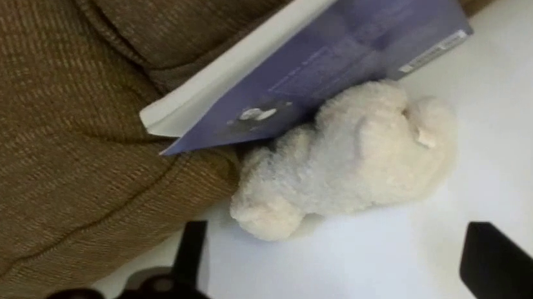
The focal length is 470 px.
Is the width of the white plush toy shorter than 20 cm? True or false?
true
On screen, relative to the white plush toy, is the book up or down?
up
